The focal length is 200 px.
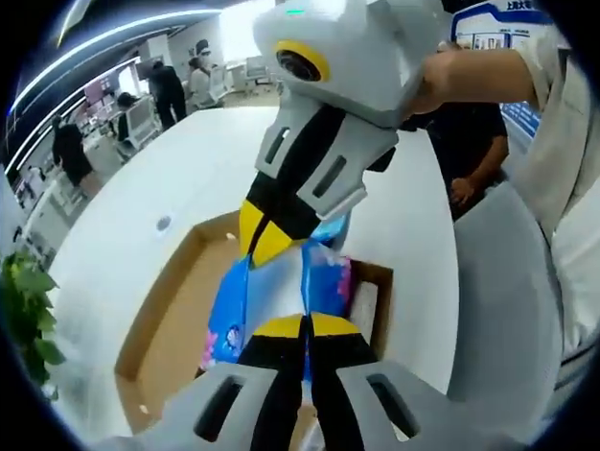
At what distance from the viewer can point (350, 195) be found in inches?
4.24

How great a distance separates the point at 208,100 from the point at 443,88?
315.8 centimetres

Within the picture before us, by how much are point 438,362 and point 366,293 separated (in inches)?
6.72

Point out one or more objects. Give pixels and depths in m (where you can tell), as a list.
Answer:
- grey chair [501, 312]
- open cardboard shoe box [171, 321]: 0.224 m
- soft pack [271, 288]: 0.135 m

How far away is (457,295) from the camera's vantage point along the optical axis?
0.25 meters

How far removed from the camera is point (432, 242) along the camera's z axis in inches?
12.43

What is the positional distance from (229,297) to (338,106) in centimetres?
14.1

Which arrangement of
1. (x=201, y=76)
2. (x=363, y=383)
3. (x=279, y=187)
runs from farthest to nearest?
(x=201, y=76), (x=279, y=187), (x=363, y=383)

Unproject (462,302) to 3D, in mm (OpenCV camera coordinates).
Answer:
(291, 141, 258)

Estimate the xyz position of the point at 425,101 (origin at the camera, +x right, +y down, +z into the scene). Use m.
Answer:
(0.078, -0.078, 0.091)

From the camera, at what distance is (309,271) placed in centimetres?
13.3

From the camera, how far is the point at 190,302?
246mm

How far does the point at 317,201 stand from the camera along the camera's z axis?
0.12 m

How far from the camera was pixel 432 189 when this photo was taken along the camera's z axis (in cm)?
40.5

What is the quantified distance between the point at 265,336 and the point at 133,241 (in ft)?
1.53

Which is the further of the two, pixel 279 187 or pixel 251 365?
pixel 279 187

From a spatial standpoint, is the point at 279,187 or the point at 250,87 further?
the point at 250,87

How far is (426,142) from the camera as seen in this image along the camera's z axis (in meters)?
0.56
